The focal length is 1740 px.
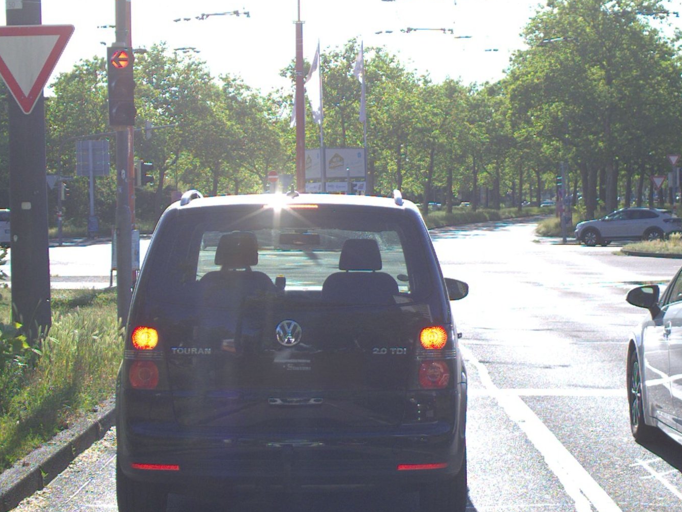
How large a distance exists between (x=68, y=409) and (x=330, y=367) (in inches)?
177

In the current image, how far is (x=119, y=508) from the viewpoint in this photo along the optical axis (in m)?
8.86

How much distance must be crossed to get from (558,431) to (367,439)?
4641mm

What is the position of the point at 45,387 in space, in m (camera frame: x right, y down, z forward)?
(-2.30, 1.01, 13.55)

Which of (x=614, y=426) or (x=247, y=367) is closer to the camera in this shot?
(x=247, y=367)

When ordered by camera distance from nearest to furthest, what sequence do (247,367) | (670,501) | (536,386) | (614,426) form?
(247,367) < (670,501) < (614,426) < (536,386)

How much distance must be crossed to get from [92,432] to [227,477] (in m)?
3.55

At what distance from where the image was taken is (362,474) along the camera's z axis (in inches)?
312

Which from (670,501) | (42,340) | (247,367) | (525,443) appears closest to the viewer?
(247,367)

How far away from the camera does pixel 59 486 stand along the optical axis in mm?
9722

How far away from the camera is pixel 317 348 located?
7974mm

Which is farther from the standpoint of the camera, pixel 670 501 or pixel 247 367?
pixel 670 501

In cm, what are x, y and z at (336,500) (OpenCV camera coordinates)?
(-2, 127, 914)

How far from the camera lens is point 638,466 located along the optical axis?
35.0 feet

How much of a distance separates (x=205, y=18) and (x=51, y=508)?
24824 millimetres

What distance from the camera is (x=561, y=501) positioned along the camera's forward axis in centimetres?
945

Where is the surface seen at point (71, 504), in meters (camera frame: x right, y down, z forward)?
(-1.42, 1.30, 9.22)

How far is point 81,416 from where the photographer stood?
11.7 m

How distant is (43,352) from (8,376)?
1.05 feet

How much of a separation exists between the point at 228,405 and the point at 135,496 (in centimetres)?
124

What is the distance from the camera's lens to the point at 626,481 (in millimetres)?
10157

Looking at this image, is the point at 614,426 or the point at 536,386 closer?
the point at 614,426

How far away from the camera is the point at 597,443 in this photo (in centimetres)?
1170
